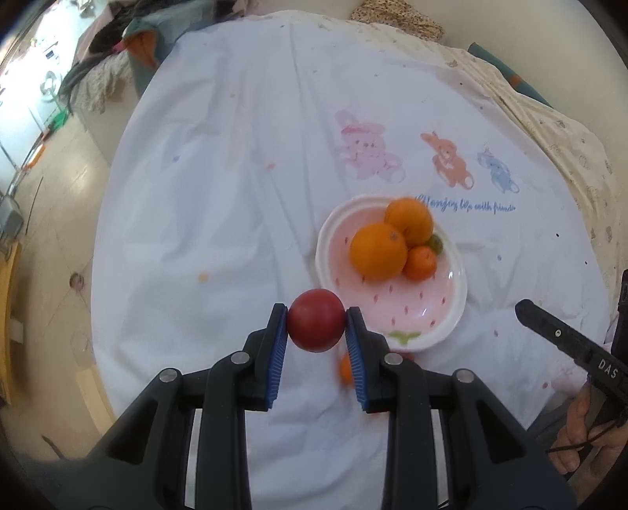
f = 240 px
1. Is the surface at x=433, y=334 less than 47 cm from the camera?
yes
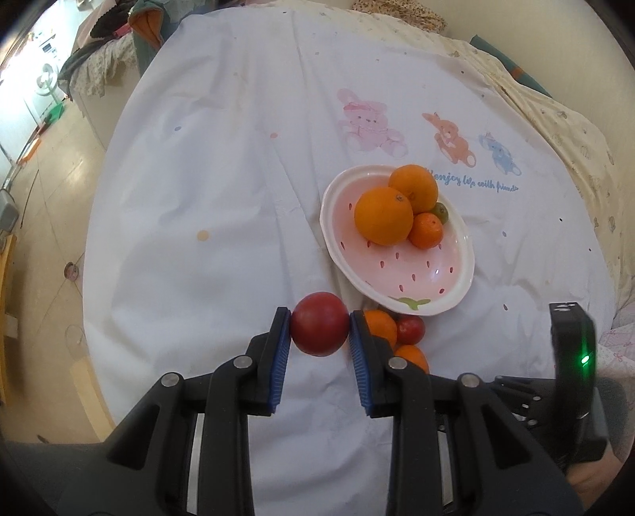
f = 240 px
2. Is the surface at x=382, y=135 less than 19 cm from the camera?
no
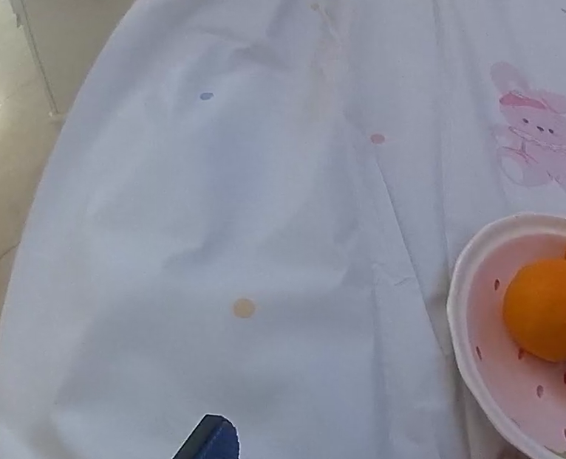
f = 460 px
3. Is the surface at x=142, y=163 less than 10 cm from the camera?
no
